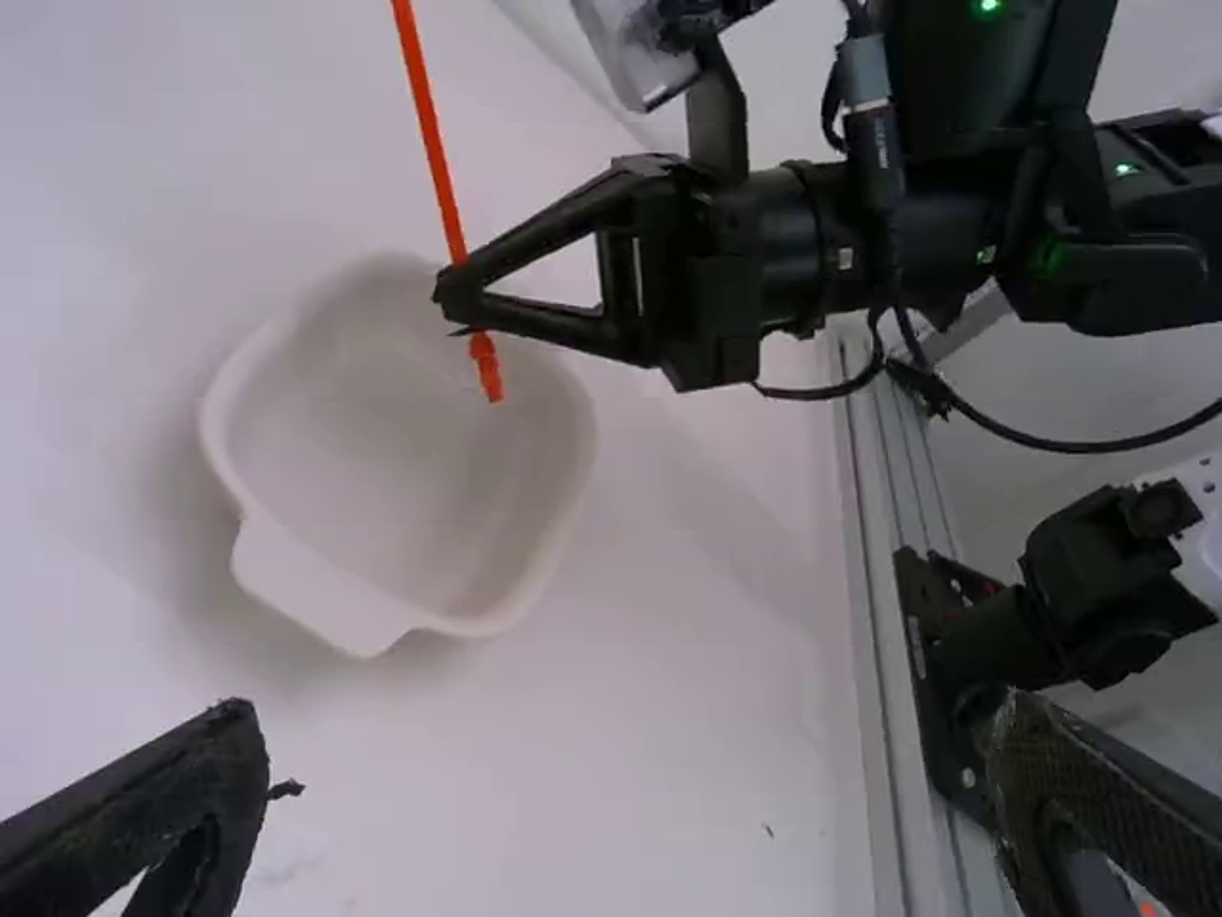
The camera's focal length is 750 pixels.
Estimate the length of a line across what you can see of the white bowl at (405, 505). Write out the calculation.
Real size ≈ 14.5 cm
Edges: (234, 355), (544, 578)
Size in the image = √((544 - 234)² + (578 - 355)²) = 382 px
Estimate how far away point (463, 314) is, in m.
0.265
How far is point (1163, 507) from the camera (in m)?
0.394
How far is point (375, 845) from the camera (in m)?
0.243
